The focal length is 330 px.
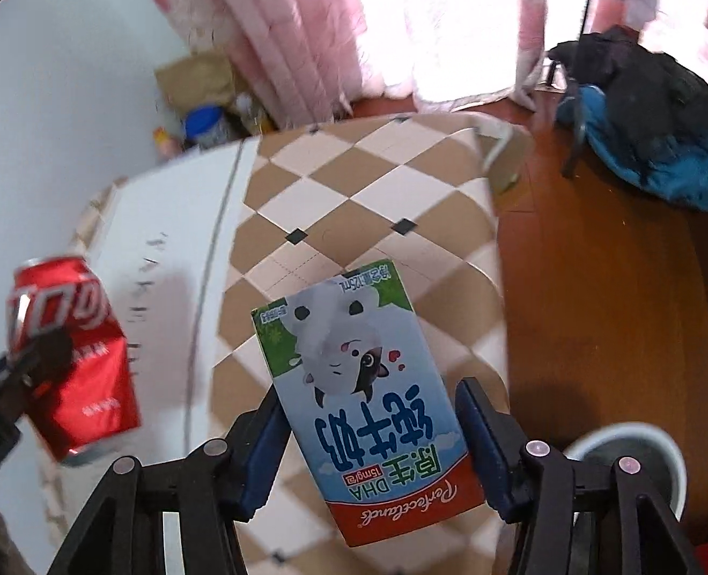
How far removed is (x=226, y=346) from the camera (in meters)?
0.23

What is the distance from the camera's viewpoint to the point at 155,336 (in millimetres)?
249

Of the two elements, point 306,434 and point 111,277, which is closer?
point 306,434

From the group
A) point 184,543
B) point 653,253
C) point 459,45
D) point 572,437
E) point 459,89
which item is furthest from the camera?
point 459,89

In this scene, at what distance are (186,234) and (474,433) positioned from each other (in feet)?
0.95

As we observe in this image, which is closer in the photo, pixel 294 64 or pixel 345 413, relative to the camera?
pixel 345 413

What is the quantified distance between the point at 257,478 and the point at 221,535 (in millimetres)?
24

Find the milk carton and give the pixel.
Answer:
[367, 399]

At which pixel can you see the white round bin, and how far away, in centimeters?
[641,448], 26.2 centimeters

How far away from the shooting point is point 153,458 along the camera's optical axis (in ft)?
0.69

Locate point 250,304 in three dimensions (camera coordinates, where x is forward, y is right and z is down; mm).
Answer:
(232, -75, 12)

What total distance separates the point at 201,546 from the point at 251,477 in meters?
0.03

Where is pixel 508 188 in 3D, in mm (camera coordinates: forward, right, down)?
(364, 188, -124)

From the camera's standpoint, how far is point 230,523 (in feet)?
0.18

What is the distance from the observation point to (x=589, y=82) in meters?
0.53

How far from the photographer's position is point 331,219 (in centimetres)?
23.9

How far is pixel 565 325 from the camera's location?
54.2cm

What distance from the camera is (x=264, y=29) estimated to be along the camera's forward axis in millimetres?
527

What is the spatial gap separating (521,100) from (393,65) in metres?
0.37
